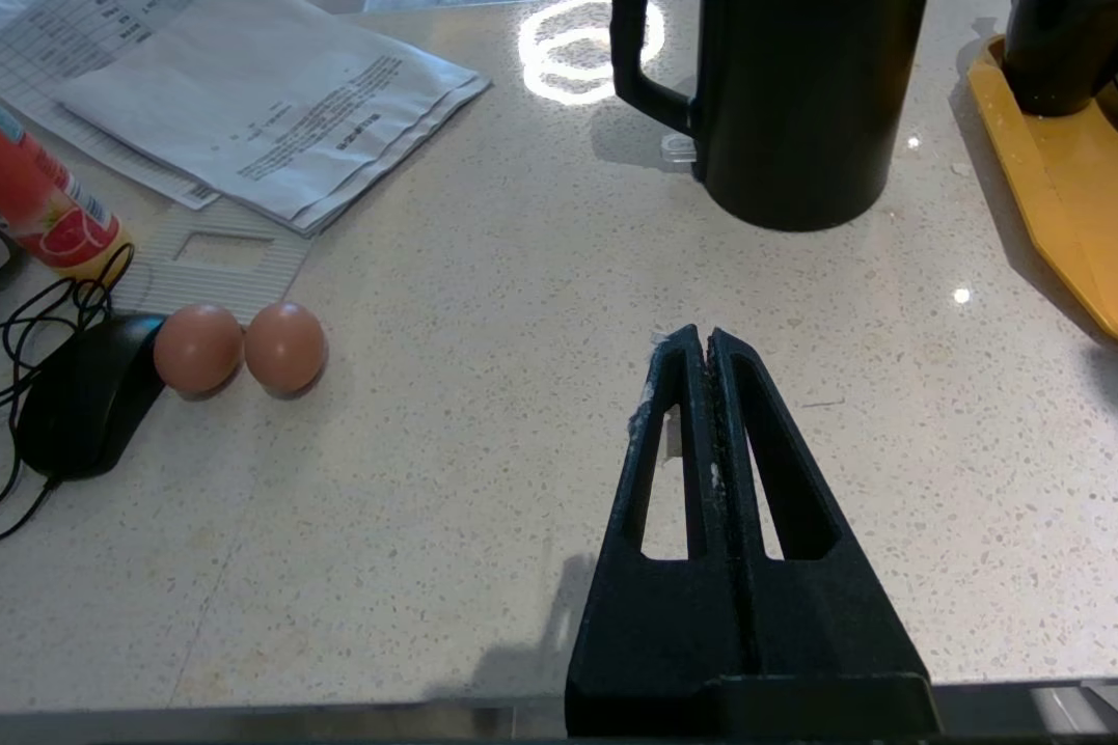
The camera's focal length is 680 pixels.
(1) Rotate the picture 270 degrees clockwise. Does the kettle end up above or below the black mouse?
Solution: above
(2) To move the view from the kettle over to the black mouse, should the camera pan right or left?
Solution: left
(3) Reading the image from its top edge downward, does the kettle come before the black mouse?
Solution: yes
